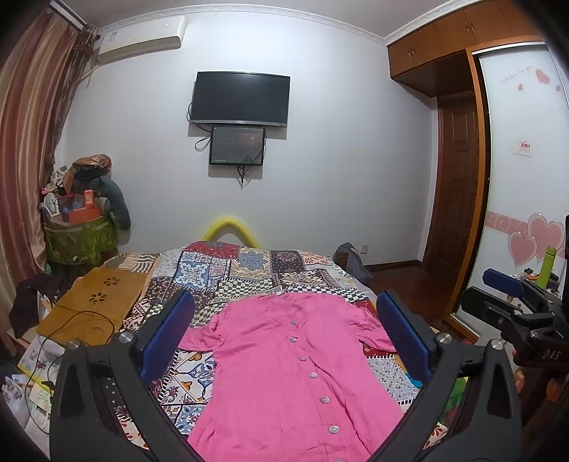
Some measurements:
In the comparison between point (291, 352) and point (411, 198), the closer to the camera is point (291, 352).
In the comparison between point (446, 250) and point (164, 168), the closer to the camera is point (164, 168).
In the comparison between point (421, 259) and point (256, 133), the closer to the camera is point (256, 133).
